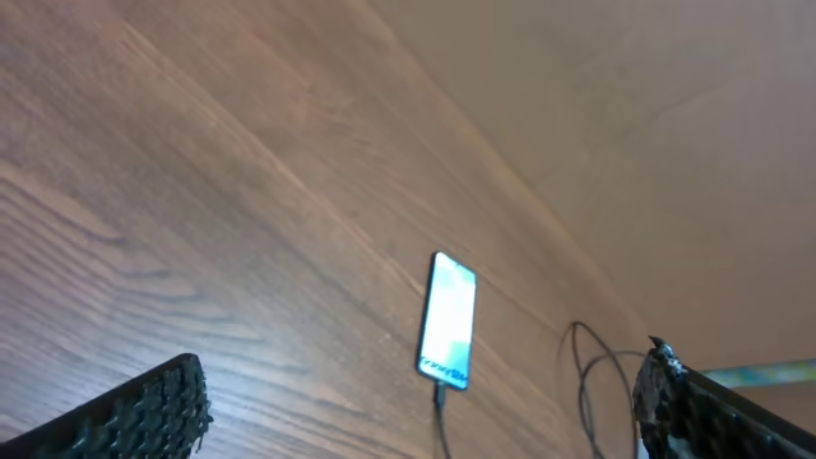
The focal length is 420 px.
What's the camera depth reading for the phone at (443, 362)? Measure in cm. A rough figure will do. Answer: Approximately 47 centimetres
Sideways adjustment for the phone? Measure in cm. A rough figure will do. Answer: 4 centimetres to the right
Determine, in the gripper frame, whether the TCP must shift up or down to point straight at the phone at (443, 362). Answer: Down
